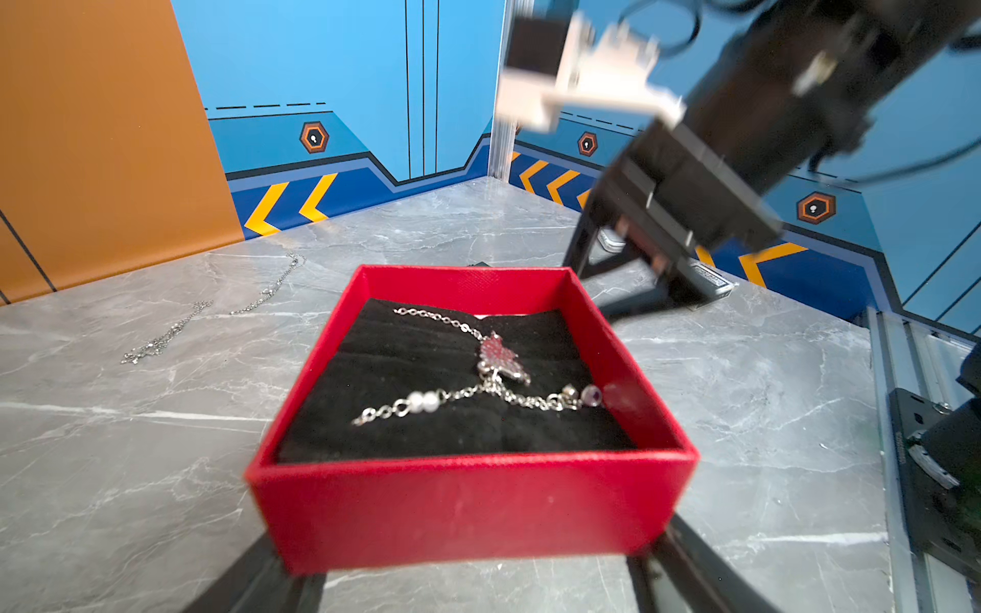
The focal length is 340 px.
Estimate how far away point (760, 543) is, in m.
0.249
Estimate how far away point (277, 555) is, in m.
0.062
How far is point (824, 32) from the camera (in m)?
0.124
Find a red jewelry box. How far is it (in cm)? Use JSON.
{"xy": [363, 514], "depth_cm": 6.0}
